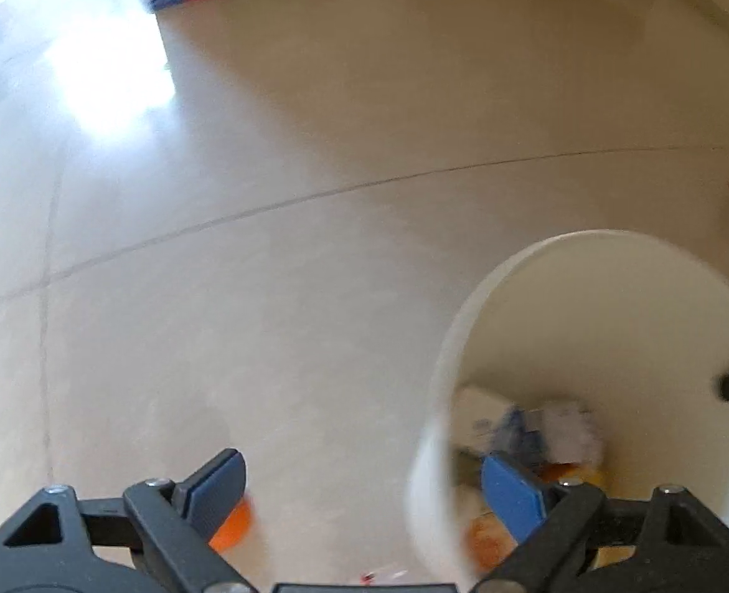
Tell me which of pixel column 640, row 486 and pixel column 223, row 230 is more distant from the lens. pixel column 223, row 230
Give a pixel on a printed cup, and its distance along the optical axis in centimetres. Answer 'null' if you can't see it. null
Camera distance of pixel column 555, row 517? 7.8 centimeters
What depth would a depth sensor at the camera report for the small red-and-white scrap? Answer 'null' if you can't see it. 36.0 centimeters
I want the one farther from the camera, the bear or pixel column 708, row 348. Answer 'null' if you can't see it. null
